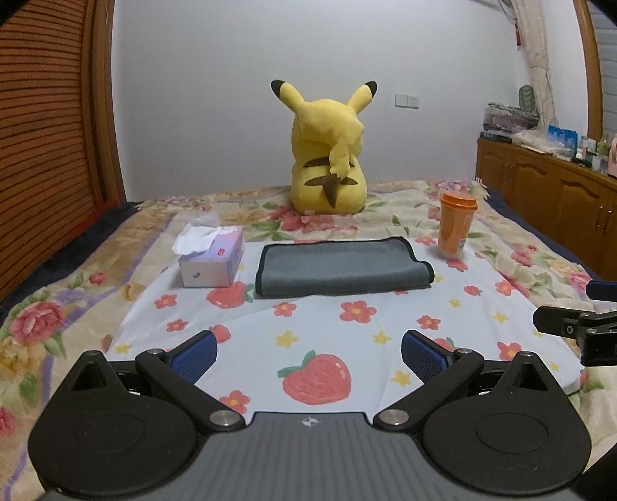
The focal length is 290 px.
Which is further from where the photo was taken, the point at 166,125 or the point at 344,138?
the point at 166,125

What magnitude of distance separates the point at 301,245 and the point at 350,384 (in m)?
0.356

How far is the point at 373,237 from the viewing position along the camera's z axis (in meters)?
0.709

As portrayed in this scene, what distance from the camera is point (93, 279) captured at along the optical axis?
0.488 m

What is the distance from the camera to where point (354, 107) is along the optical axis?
83.9 cm

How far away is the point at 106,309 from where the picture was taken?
42.0cm

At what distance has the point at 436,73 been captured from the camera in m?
1.479

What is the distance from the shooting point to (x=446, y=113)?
162.0 cm

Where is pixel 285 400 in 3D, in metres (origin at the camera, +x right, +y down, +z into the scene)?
(-0.028, 0.143, 0.285)

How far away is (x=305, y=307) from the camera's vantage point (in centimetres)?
43.0

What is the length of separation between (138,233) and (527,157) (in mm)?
1911

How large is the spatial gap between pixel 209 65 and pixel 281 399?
6.148 feet

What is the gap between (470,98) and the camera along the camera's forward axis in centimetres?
155.5

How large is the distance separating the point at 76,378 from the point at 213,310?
36.9 centimetres

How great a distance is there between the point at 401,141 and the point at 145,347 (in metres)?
1.876

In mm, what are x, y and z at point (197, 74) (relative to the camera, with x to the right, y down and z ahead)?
(-716, -1208, 1397)

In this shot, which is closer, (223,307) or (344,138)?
(223,307)

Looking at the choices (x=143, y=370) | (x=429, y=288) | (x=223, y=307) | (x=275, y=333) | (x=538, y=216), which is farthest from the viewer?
(x=538, y=216)

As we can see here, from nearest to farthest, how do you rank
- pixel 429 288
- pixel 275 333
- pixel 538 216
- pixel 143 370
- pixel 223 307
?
pixel 143 370 < pixel 275 333 < pixel 223 307 < pixel 429 288 < pixel 538 216

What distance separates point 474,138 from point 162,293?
215.4 cm

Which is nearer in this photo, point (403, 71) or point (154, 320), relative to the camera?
point (154, 320)

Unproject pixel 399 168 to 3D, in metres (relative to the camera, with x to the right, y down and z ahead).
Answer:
(0.597, -0.670, 1.819)

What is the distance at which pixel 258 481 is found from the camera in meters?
0.040
